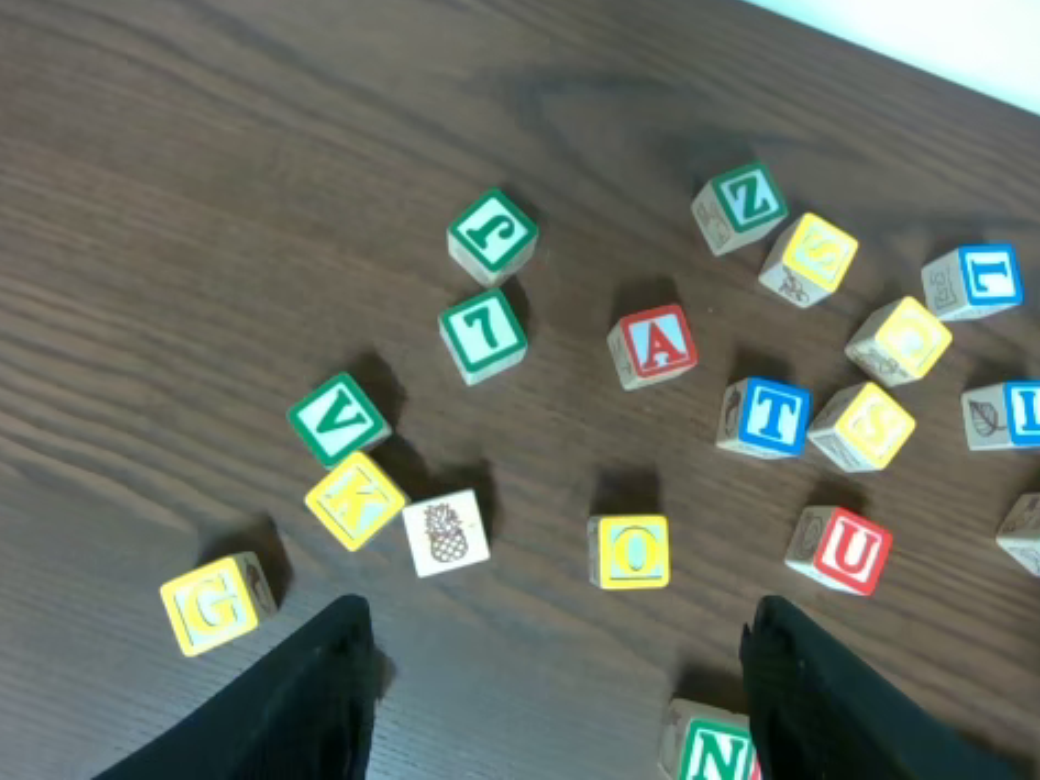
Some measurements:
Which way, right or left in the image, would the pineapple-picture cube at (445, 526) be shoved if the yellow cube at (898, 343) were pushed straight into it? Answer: Left.
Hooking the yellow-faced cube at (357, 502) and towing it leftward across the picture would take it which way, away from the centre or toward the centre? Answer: Away from the centre.
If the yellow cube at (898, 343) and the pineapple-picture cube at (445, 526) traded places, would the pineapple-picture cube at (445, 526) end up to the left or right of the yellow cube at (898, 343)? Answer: Right.
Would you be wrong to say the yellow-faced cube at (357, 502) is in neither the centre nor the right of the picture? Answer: No.
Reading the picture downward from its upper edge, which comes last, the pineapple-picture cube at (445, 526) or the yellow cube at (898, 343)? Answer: The pineapple-picture cube.
